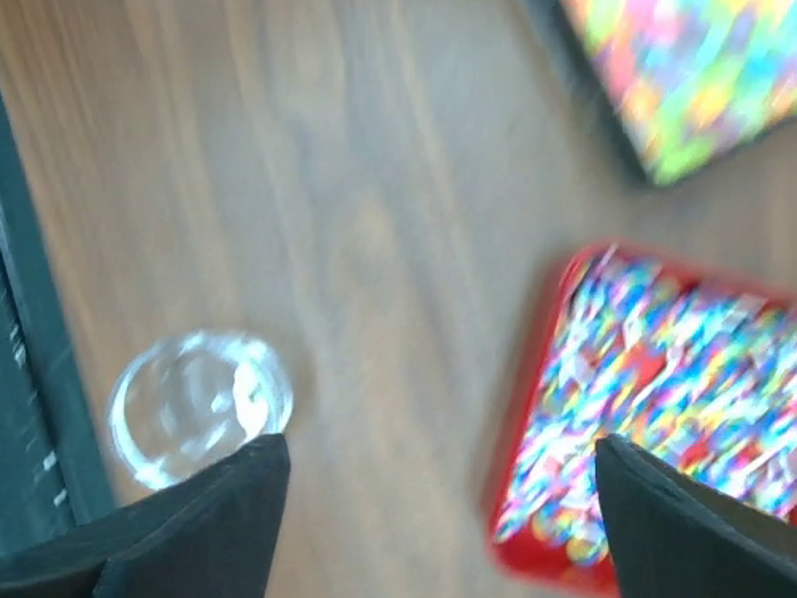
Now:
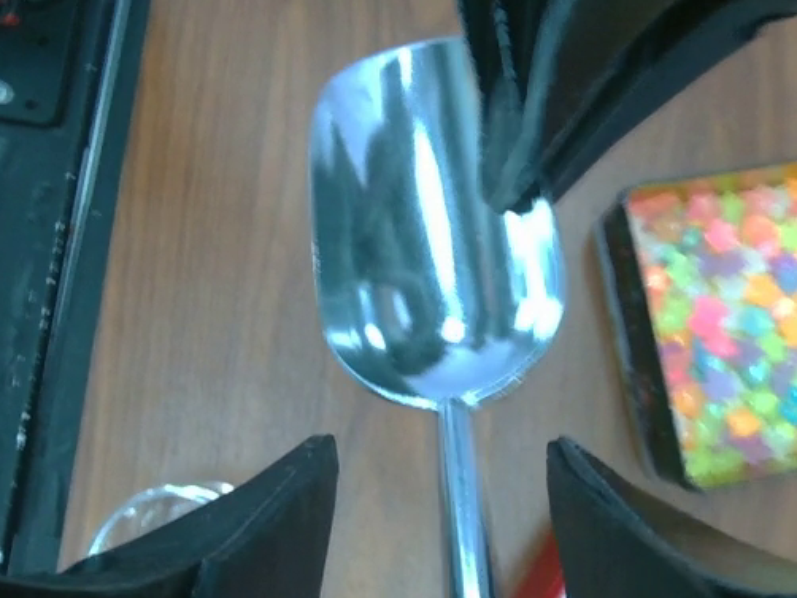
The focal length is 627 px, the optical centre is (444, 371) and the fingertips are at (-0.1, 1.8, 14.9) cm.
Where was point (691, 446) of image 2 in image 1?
[655, 154]
